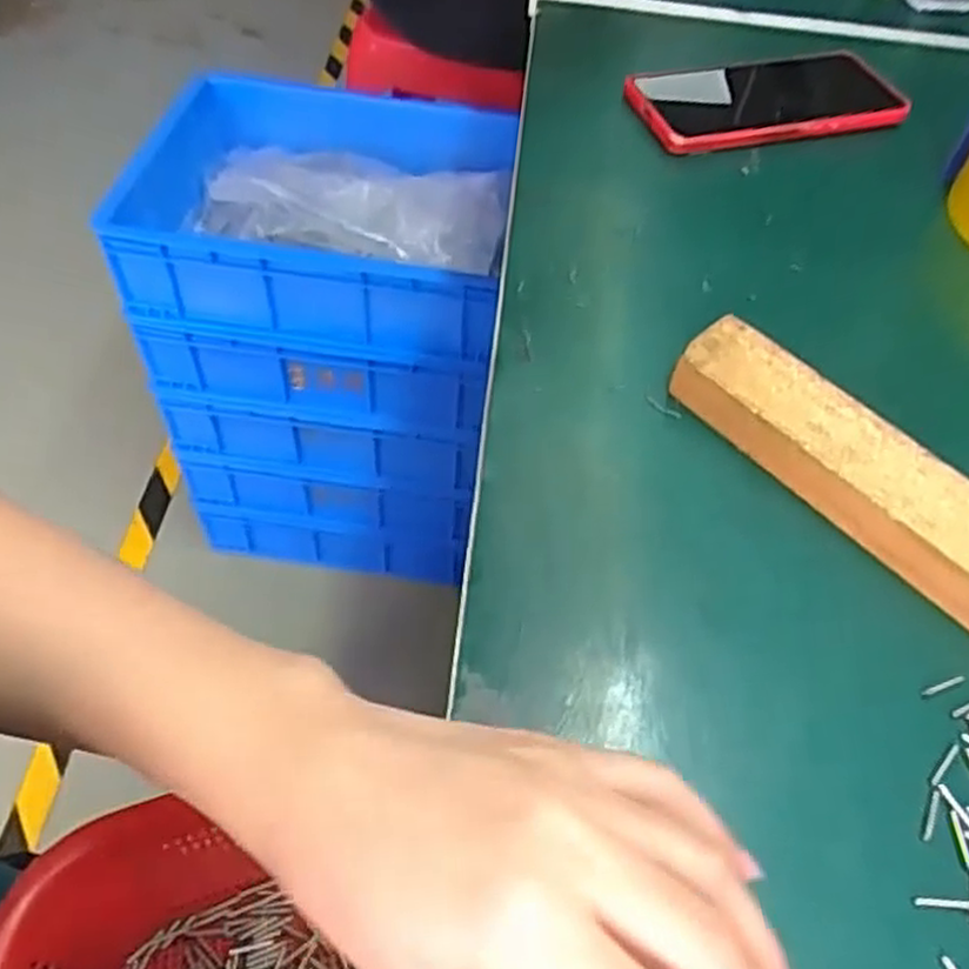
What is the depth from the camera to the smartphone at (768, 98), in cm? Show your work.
Edge pixels: (638, 117), (895, 89)
Real size across the line of sight: about 16.1 cm
Apparent size = sqrt((895 - 638)^2 + (117 - 89)^2) = 259 px
Focal length: about 860 px
Depth = focal length * real size / apparent size = 860 * 16.1 / 259 = 53.5 cm
